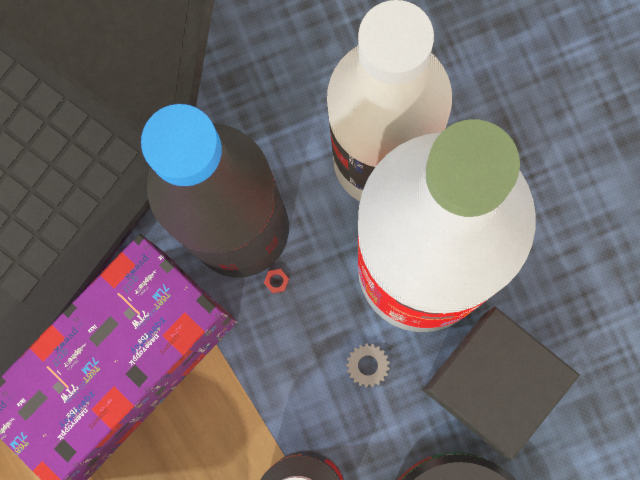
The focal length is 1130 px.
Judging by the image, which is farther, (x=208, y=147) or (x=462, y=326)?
(x=462, y=326)

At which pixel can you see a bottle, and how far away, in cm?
(214, 191), 48.8 cm

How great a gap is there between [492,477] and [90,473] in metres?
0.227

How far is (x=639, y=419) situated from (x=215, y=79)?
32.2 cm

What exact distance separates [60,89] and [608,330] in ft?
1.164

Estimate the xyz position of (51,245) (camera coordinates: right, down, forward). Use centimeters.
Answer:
(-15.8, 0.3, 66.6)

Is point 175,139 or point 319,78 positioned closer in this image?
point 175,139

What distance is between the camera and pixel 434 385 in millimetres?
603

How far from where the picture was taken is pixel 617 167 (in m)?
0.674

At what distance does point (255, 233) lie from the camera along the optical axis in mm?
552

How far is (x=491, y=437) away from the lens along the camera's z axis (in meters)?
0.598

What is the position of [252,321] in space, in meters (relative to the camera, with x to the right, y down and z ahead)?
(-0.040, 0.048, 0.669)

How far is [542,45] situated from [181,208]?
28.6 cm

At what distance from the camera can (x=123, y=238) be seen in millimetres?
669

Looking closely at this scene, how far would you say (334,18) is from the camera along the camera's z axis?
2.273 ft

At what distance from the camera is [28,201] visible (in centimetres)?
66.9

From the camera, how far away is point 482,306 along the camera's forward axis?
0.666 metres

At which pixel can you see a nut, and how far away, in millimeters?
(271, 275), 665 millimeters

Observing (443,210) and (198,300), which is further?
(198,300)
